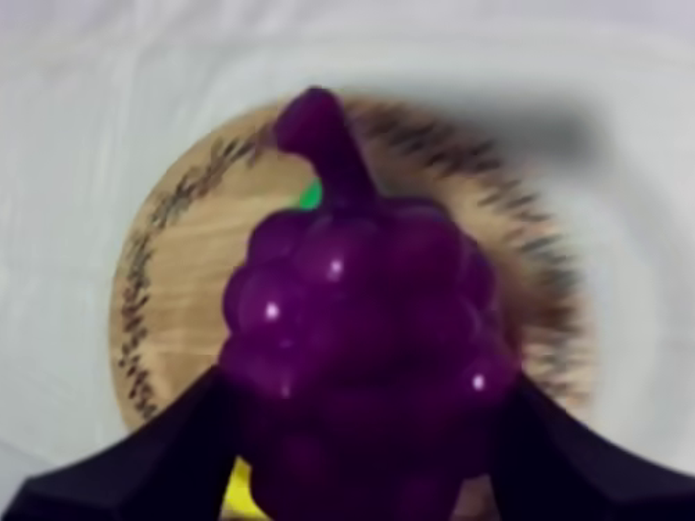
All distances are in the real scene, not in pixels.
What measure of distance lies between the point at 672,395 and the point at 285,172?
0.266 metres

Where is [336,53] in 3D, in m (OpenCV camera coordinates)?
(-0.008, -0.126, 0.311)

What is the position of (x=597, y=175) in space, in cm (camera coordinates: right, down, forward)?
(13.9, -4.8, 27.6)

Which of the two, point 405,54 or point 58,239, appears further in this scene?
point 58,239

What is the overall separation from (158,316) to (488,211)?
0.724ft

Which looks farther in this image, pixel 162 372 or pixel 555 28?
pixel 162 372

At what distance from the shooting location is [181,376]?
1.126 ft

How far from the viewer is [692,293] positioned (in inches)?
10.35

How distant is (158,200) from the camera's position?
1.114 feet

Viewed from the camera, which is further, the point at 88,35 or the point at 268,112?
the point at 88,35

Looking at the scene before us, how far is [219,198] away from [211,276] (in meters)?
0.049

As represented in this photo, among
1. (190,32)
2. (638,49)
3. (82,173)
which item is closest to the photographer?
(638,49)

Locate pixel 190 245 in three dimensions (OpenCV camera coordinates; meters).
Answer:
(-0.100, -0.009, 0.336)

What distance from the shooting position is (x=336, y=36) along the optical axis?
0.311m

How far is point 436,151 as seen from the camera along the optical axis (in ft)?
0.948

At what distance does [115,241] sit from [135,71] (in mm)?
123

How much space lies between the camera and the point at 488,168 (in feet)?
0.921

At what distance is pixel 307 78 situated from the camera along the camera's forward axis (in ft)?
1.040

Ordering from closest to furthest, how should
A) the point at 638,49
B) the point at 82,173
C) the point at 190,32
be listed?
the point at 638,49, the point at 190,32, the point at 82,173

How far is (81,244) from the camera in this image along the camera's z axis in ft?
1.217

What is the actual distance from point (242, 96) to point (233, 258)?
0.339 ft

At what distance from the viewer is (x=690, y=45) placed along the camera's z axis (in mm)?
256

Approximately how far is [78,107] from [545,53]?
33.3cm
